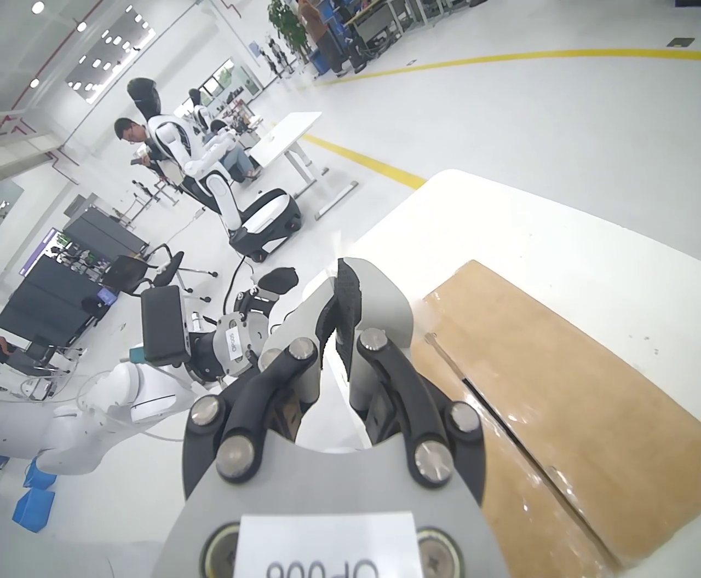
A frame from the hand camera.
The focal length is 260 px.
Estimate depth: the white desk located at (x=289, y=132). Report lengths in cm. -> 203.7 centimeters
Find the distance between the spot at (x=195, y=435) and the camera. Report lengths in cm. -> 6.4 centimeters
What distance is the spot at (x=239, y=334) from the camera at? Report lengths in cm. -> 29.7 centimeters
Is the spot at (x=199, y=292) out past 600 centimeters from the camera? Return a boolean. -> false
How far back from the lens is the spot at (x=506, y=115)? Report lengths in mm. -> 1699 millimeters
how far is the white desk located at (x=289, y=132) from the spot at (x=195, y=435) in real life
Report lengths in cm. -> 232.8 centimeters
